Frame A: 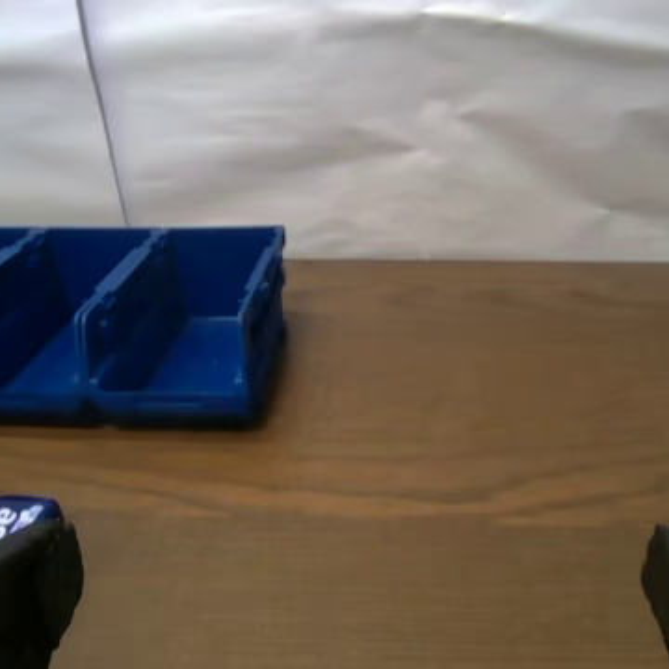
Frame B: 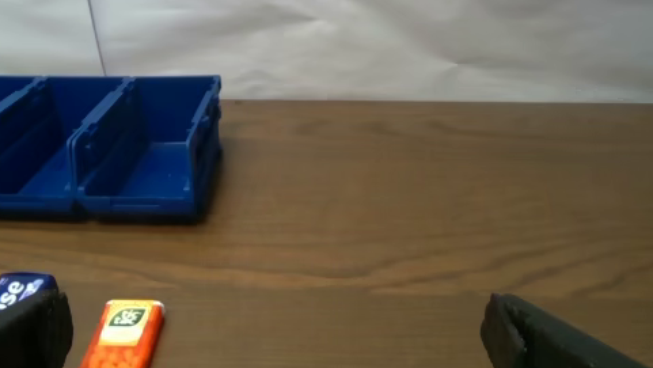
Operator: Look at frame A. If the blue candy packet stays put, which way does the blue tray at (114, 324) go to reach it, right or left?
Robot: Left
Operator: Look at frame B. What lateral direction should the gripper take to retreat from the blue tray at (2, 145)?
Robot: Right
